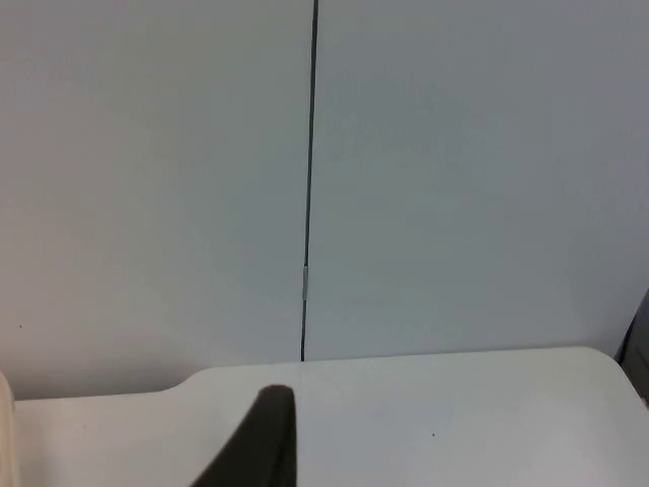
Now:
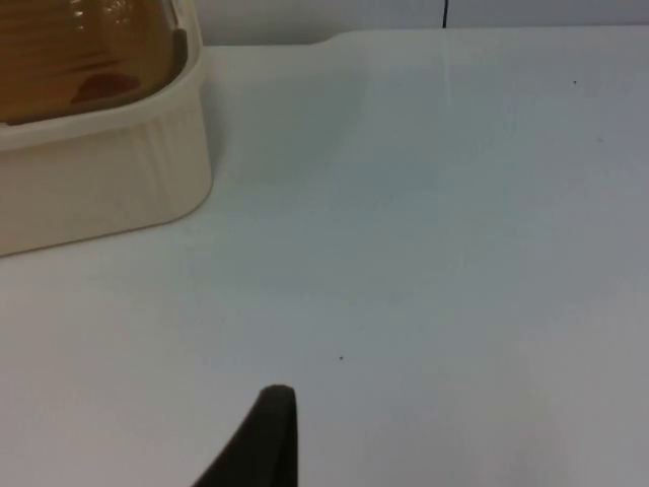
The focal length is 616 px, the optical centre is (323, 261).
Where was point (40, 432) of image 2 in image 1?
out of view
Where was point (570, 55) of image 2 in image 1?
[424, 395]
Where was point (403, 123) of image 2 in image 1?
out of view
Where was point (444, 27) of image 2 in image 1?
[302, 361]
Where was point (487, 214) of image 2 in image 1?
out of view
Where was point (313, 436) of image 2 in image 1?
out of view
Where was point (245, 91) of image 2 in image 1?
[85, 472]
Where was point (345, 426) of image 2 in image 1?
out of view
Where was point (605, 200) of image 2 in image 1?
out of view
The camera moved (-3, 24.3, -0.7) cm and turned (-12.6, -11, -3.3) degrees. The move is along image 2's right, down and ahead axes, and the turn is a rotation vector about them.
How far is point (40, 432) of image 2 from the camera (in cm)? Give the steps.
Match in image 1: out of view, so can't triangulate
Depth ≈ 42.6 cm
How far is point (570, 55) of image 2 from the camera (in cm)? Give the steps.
Match in image 1: (424, 395)
Lens distortion: small
Without the rotation = (424, 395) rotated by (12.6, 11, 3.3) degrees = (543, 270)
Disparity in y = 270 - 55 = 215 px
Pixels from centre = 270 - 261 = 9 px
Depth = (focal length × move down - pixels from centre × move ahead) / disparity = (616 × 24.3 - 9 × (-0.7)) / 215 = (14968.8 - (-6.3)) / 215 = 14975.1 / 215 = 69.7 cm
